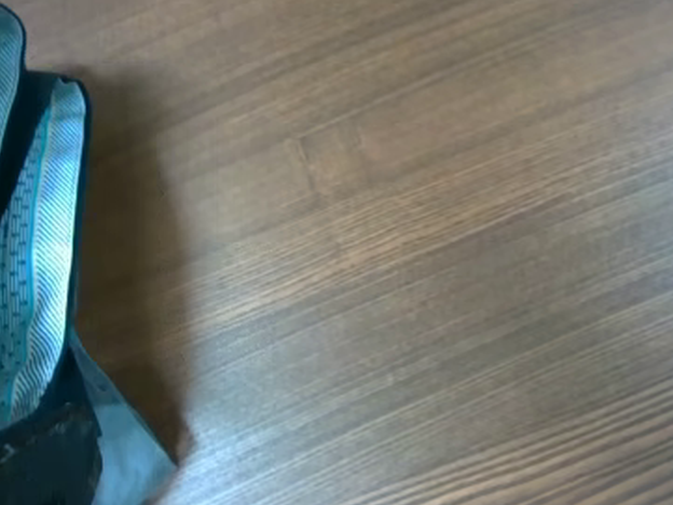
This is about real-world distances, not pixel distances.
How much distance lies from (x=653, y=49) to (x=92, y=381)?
1.315 ft

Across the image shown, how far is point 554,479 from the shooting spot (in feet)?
1.11

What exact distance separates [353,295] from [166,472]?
0.471 feet

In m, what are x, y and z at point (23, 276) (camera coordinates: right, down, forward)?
(-0.152, 0.011, 0.311)

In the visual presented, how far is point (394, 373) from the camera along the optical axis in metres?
0.36

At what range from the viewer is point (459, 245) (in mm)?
372

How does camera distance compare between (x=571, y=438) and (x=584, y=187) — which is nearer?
(x=571, y=438)

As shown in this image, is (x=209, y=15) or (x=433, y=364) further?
(x=209, y=15)

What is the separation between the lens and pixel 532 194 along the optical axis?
0.37 meters

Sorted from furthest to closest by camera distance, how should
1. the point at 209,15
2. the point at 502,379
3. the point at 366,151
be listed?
1. the point at 209,15
2. the point at 366,151
3. the point at 502,379

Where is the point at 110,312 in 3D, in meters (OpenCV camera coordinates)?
(-0.138, 0.036, 0.392)

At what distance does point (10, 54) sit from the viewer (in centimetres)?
33.3

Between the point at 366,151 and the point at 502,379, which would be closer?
the point at 502,379

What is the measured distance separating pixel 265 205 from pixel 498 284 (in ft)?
0.51

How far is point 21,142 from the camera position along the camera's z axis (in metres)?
0.34

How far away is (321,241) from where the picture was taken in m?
0.38

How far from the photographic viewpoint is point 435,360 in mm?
360

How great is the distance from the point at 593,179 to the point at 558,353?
0.368 feet

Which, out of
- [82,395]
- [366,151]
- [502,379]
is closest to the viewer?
[82,395]

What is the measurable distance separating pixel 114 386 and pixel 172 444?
5.0cm

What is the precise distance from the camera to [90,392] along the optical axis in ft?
1.10

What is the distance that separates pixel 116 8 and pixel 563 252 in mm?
351

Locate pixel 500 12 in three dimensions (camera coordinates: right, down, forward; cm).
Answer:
(11.4, -16.6, 40.1)
